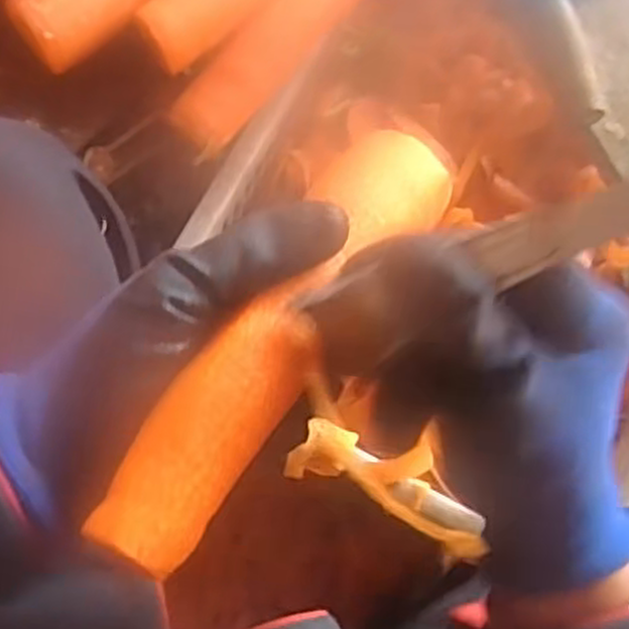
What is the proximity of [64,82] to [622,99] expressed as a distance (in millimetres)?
381

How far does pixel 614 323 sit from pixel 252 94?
1.095 feet

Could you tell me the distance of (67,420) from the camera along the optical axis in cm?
27.0

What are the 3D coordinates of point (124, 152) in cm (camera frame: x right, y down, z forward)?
(-12.9, -10.8, 54.0)

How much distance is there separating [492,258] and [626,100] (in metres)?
0.364

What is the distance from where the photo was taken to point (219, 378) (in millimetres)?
270

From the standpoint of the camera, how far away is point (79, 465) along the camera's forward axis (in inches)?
10.75

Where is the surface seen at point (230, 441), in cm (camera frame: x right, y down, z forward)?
(-2.8, 4.2, 26.6)

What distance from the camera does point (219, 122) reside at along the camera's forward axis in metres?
0.539

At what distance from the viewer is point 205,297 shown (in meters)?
0.277

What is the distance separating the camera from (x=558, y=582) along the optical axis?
0.282 metres

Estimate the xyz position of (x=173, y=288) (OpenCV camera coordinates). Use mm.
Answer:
(-48, -8, 272)

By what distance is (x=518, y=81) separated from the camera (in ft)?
2.290

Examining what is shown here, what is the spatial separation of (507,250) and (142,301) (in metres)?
0.124

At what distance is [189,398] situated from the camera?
0.266 meters

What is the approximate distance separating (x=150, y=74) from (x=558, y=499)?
0.385 meters

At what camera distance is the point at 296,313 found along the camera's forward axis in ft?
0.925
